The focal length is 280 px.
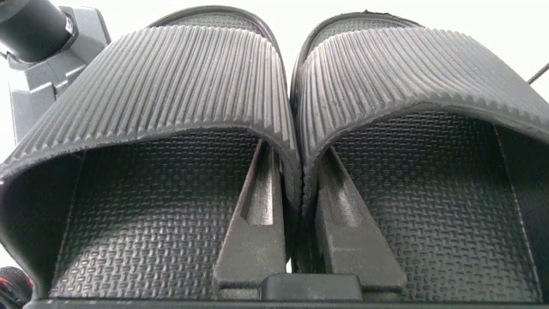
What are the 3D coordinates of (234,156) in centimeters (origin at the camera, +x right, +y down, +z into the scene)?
(-1.6, 0.1, 11.4)

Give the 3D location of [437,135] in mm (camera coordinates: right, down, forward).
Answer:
(73, -8, 123)

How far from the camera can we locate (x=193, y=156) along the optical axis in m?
0.114

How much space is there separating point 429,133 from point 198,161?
0.100 m

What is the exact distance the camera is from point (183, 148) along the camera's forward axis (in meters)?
0.114

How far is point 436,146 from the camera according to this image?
0.122 metres

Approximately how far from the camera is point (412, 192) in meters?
0.108

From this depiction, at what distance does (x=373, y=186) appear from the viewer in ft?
0.359

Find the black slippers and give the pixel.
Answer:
(197,94)

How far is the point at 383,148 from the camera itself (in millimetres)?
120

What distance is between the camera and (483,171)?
116 mm

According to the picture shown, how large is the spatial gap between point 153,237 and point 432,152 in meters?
0.117

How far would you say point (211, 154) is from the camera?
114mm
